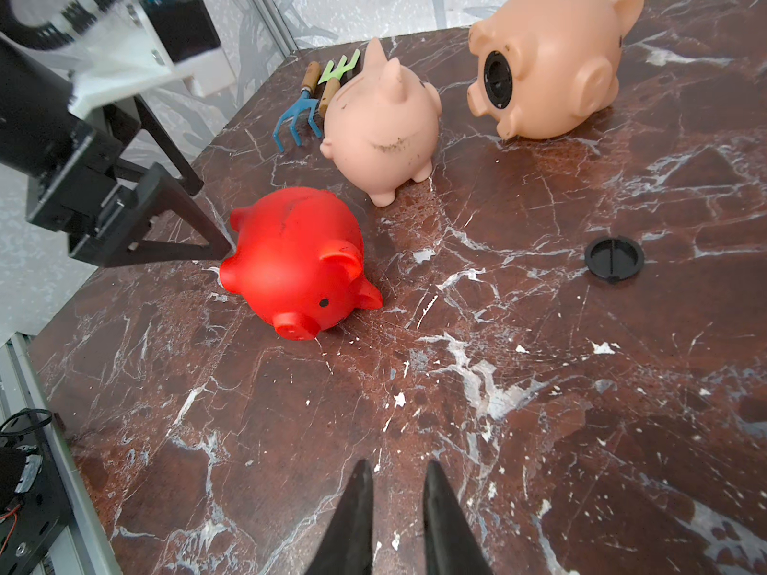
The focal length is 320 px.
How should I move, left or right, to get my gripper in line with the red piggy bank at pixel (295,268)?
left
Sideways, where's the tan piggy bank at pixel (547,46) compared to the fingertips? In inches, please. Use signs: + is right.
4.4
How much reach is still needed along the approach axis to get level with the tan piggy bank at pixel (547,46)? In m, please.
0.231
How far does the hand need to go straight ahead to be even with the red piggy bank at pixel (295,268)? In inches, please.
5.8
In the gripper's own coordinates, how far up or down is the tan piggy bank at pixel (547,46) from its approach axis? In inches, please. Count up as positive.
5.2
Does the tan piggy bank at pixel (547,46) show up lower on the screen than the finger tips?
no
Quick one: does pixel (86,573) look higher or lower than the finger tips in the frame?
lower
